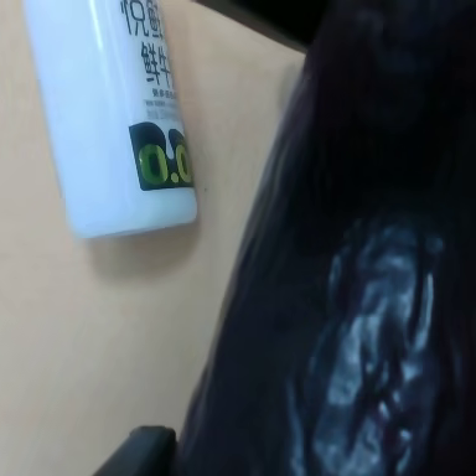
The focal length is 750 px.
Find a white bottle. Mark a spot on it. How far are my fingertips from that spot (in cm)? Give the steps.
Where the fingertips would meet: at (330, 474), depth ≈ 12.0 cm
White bottle: at (101, 50), depth ≈ 28.9 cm
Forward = object depth - fingertip depth = 28.9 - 12.0 = 16.9 cm
Right of the fingertips ≈ -8.2 cm
Down from the fingertips ≈ -12.2 cm
Distance = sqrt(forward^2 + right^2 + down^2) = sqrt(16.9^2 + (-8.2)^2 + (-12.2)^2) = 22.4 cm
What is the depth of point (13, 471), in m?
0.408
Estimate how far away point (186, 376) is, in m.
0.369
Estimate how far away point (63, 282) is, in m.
0.384
